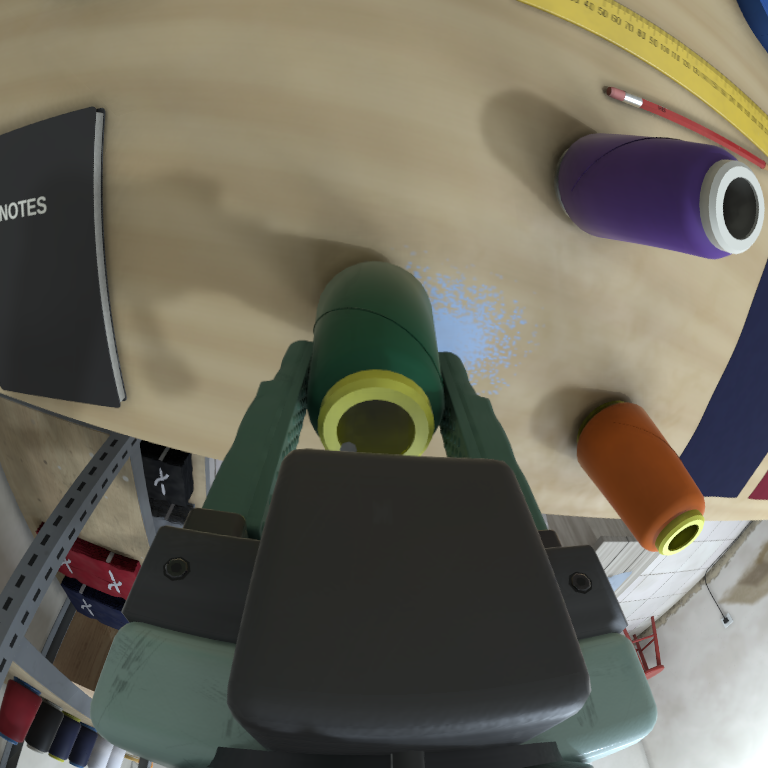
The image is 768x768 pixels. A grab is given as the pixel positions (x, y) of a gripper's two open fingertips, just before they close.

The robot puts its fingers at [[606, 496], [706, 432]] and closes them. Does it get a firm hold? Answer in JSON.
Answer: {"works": false, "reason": "misses"}

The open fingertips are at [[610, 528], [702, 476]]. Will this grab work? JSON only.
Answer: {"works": true}

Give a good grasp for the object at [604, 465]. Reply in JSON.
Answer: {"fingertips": [[613, 534], [700, 462]]}

